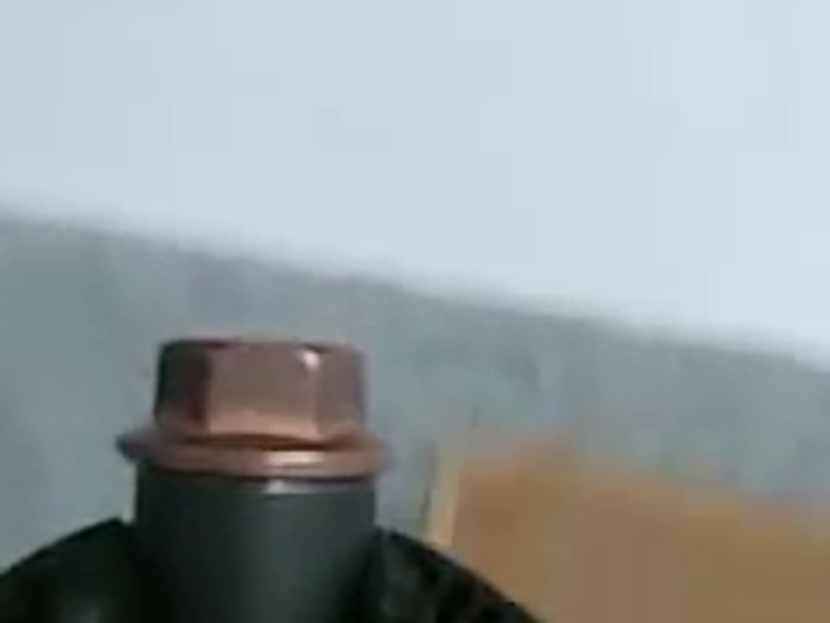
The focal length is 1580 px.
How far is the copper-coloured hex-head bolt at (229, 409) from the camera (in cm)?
12.0
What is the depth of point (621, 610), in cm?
33.9
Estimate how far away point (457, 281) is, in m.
0.480
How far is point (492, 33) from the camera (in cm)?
44.6
